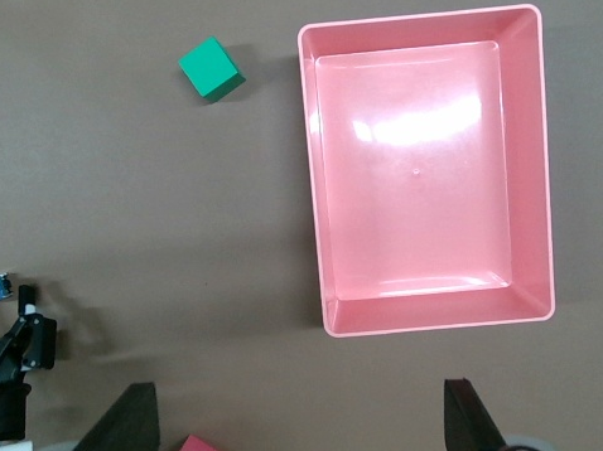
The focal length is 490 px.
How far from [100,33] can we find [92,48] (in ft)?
0.07

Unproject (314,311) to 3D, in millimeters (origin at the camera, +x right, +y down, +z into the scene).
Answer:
(17, 107, 611)

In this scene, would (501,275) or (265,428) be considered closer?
(501,275)

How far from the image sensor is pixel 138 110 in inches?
23.43

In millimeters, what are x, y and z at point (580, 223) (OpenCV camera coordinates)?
(337, -2, 565)

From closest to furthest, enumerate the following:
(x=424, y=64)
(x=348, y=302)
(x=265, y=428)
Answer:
(x=424, y=64), (x=348, y=302), (x=265, y=428)

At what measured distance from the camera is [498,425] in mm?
610

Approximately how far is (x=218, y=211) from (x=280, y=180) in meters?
0.09

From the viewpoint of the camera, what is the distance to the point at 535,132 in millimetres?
484

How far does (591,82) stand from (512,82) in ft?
0.34

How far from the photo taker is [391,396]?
0.62 meters

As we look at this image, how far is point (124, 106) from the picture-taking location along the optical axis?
59.6 centimetres

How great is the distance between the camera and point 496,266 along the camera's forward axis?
0.58 metres

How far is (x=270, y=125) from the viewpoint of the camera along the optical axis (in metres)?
0.58

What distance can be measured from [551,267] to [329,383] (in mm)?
304

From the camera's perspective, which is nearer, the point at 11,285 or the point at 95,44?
the point at 95,44

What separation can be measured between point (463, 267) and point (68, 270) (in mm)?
491

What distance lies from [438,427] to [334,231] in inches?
11.26

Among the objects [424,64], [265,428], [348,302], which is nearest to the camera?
[424,64]

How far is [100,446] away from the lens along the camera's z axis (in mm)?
119

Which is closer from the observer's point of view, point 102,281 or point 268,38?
point 268,38

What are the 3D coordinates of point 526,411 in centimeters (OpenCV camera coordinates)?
(28.6, 23.6, 60.4)

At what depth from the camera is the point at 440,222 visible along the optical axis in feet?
1.91
